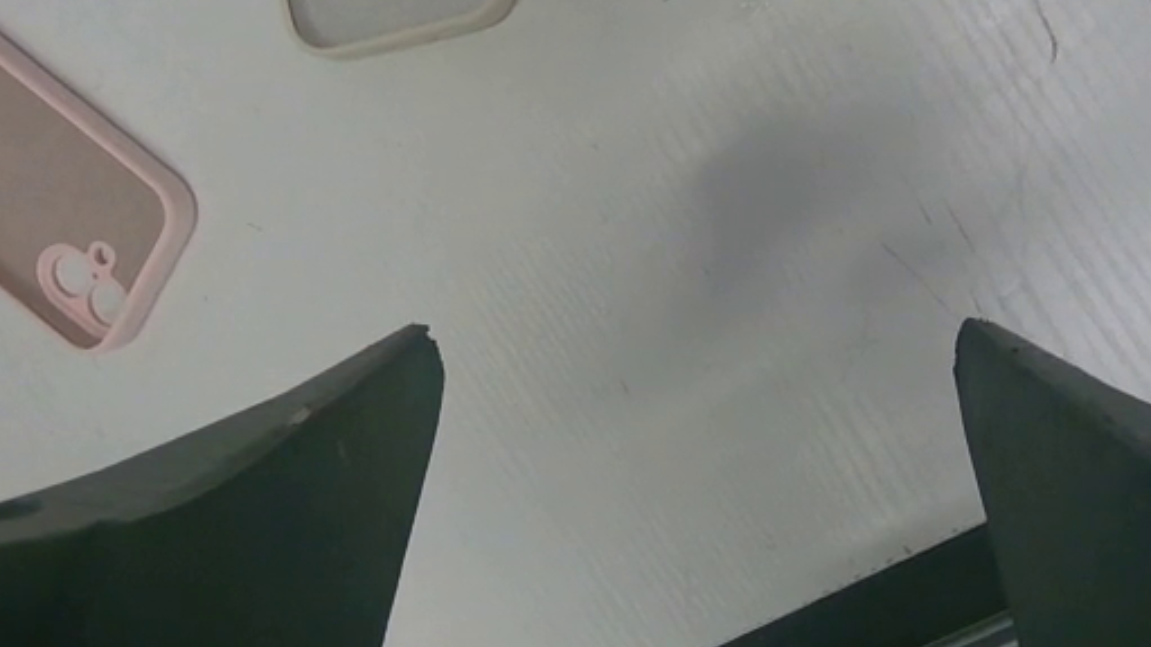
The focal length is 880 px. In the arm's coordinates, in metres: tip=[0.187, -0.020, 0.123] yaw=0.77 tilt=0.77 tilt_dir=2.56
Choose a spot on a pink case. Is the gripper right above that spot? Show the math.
Pink case: at (88, 222)
Spot straight below the gripper: (780, 244)
Gap right in the picture ≈ -0.240 m
Gap up in the picture ≈ 0.002 m
Picture right, in the arm's axes = (cos(yaw), sin(yaw)) = (cos(0.77), sin(0.77)) = (0.718, 0.696)
Picture up, in the arm's axes = (-sin(yaw), cos(yaw)) = (-0.696, 0.718)
Move = gap right · picture right + gap up · picture up = -0.240 · (0.718, 0.696) + 0.002 · (-0.696, 0.718) = (-0.174, -0.166) m
Target = tip + move = (0.187, -0.020) + (-0.174, -0.166) = (0.013, -0.186) m
Distance to move = √((-0.174)² + (-0.166)²) = 0.240 m
Lined up (within 0.02 m)? 0.240 ≥ 0.02, so no
